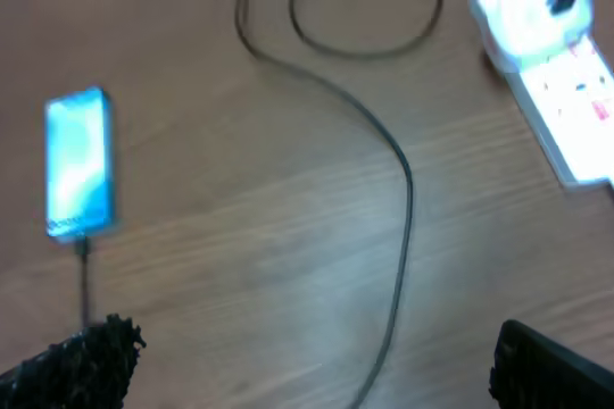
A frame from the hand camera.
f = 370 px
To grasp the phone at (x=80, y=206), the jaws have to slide left.
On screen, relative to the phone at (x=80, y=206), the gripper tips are lower.
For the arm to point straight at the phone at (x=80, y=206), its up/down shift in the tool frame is 88 millimetres down.
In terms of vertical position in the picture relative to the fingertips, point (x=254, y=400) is further down.
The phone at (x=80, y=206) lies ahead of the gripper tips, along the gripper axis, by 268 millimetres.
